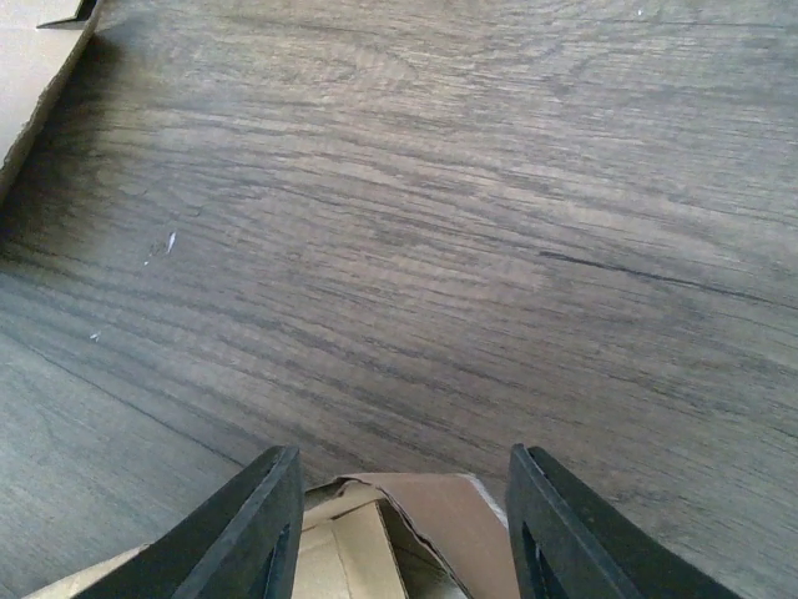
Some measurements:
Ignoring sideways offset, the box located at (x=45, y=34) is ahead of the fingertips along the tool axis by 32.9cm.
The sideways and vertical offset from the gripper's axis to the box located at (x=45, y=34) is 26.5cm left and 9.8cm up.
